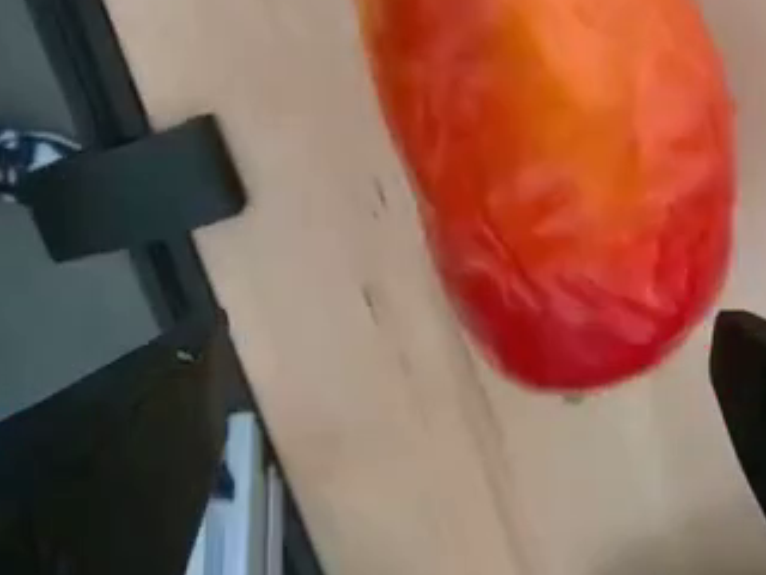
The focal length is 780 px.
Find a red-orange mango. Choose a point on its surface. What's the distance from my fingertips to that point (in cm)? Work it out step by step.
Where the fingertips would meet: at (482, 336), depth ≈ 10.9 cm
Red-orange mango: at (549, 85), depth ≈ 12.4 cm
Forward = object depth - fingertip depth = 12.4 - 10.9 = 1.5 cm
Right of the fingertips ≈ 1.2 cm
Down from the fingertips ≈ -3.7 cm
Total distance = √(forward² + right² + down²) = √(1.5² + 1.2² + (-3.7)²) = 4.2 cm
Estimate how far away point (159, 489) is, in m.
0.080
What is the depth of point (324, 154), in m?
0.191
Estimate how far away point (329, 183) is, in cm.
19.3
